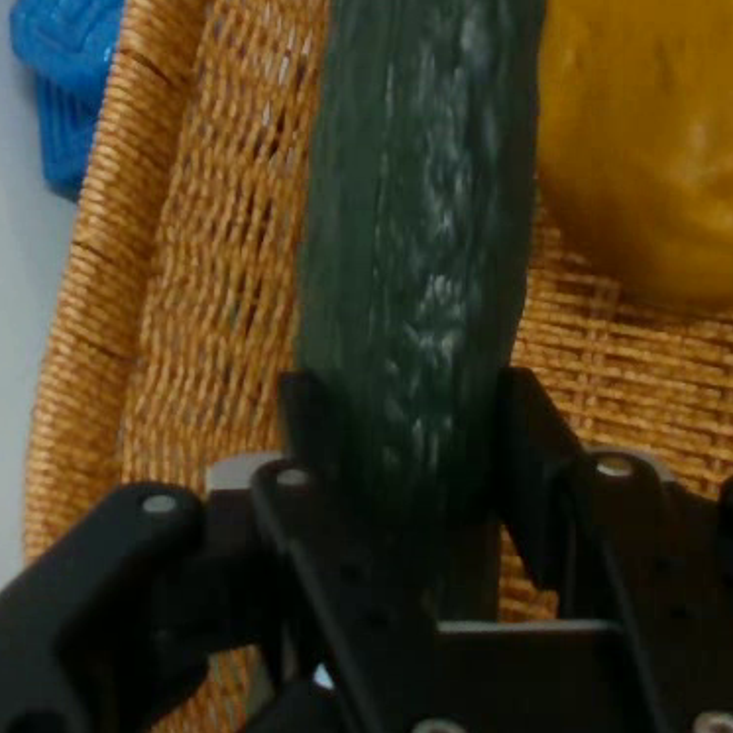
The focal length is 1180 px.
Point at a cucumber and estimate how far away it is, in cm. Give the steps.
Position in the image: (431, 187)
Edge pixels: (312, 161), (532, 185)
Size in pixels = √((532 − 312)² + (185 − 161)²) = 221 px
True size ≈ 3.5 cm
Distance from the camera = focal length × true size / size in pixels = 1180 × 3.5 / 221 = 18.7 cm
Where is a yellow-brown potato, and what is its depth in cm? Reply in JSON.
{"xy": [686, 91], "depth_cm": 23.1}
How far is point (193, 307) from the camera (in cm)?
29.1
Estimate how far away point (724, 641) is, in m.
0.106
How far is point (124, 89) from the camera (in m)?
0.270
